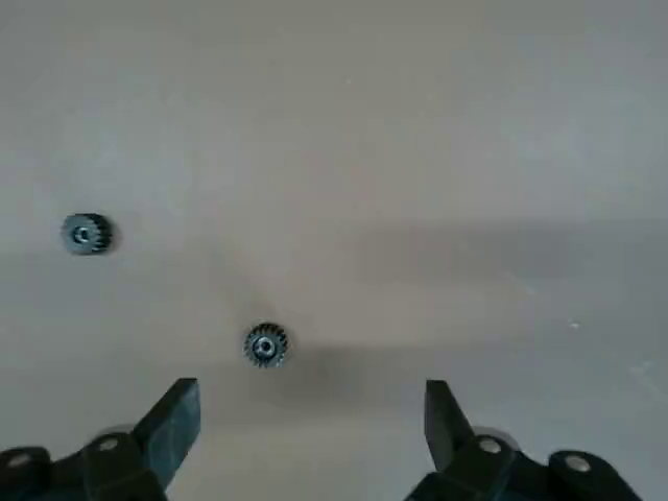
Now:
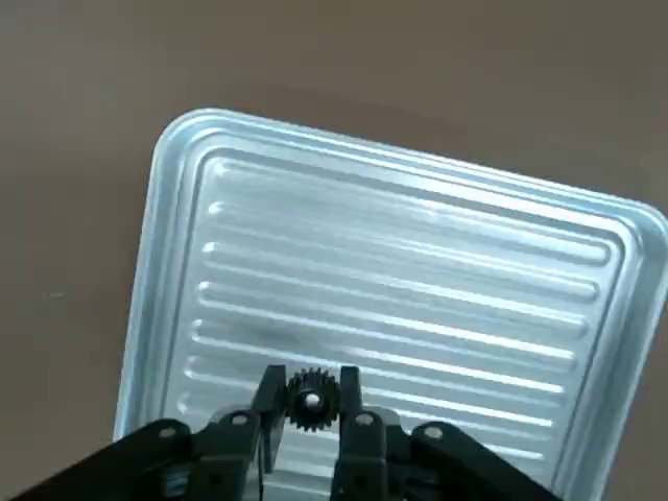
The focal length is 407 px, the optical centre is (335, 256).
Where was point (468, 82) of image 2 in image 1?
out of view
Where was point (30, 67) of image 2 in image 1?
[587, 173]
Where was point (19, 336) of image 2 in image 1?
[616, 418]
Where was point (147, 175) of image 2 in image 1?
out of view
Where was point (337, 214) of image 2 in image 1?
out of view
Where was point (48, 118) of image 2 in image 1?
[609, 213]
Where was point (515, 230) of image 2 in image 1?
out of view
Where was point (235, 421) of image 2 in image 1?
on the gripper
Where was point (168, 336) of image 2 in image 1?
out of view
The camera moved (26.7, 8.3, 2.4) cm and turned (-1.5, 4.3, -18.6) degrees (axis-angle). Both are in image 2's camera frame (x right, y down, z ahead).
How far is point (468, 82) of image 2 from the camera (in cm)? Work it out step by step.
In image 1: out of view, so can't triangulate
Depth by eye ≈ 19.8 cm
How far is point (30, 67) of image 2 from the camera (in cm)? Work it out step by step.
In image 1: (587, 173)
Lens distortion: small
Without the rotation = (587, 173) rotated by (1.5, -4.3, 18.6) degrees = (562, 243)
Shift in x = 562 - 30 = 532 px
Pixels from centre = 562 - 335 = 227 px
Depth = (focal length * move right - pixels from centre * move ahead) / shift = (407 * 26.7 - 227 * 2.4) / 532 = (10866.9 - 544.8) / 532 = 10322.1 / 532 = 19.4 cm
